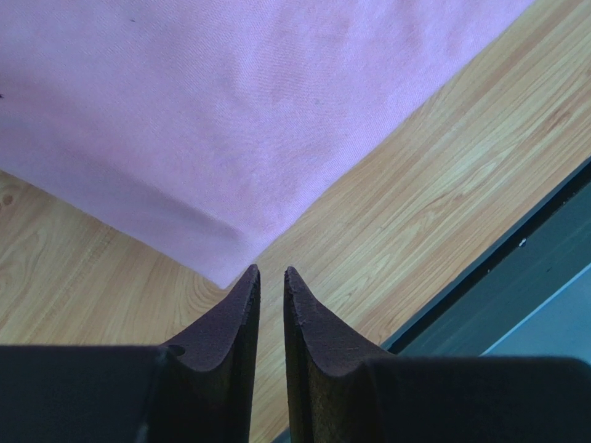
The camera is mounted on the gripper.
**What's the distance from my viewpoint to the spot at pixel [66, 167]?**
4.6 in

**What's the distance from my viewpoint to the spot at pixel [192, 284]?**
7.6 in

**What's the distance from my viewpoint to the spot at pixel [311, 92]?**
5.3 in

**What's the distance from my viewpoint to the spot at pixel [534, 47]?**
7.7 in

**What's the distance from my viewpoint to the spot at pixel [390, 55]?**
5.5 in

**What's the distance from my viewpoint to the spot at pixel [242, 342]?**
3.2 in

